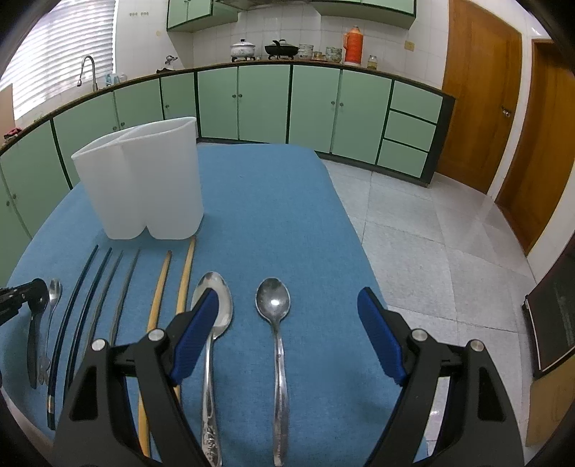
Find the real distance, not the image one, between point <448, 109> and point <454, 239>. Measure in centimeters. Just the number.
Answer:
90.4
Give me the range from the camera to point <151, 215>. Measure in centimeters. Just the number.
Answer:
20.4
Depth reading at point <413, 133> (centimeters)? Just the number.
Answer:
127.2
Of the two, point <448, 109> and point <125, 160>, which is closest to the camera?
Answer:
point <125, 160>
Between point <464, 248> and point <151, 224>, which is further from where the shot was taken?
Answer:
point <464, 248>
What is the depth value of point <454, 239> (centimeters)? Just the number.
Answer:
106.4
